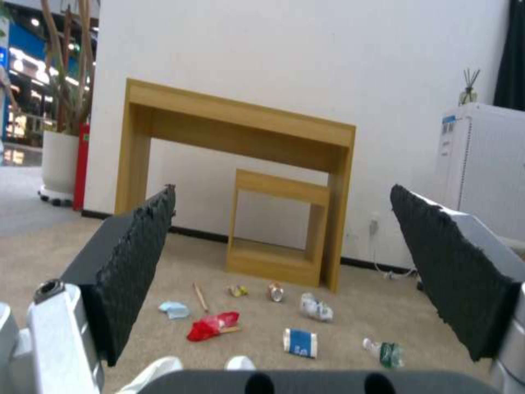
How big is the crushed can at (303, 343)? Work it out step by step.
Physical span ≈ 12.3 cm
Endpoints: (283, 340), (317, 346)
Span in the image = √((317 - 283)² + (346 - 340)²) = 35 px
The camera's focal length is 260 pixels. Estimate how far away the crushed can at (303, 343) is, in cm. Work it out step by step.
Distance = focal length · physical span / span in the image = 260 · 12.3 / 35 = 91.4 cm
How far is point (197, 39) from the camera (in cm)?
203.3
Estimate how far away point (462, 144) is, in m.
1.644
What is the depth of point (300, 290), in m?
1.506
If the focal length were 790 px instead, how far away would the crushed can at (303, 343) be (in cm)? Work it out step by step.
Distance = focal length · physical span / span in the image = 790 · 12.3 / 35 = 277.6 cm
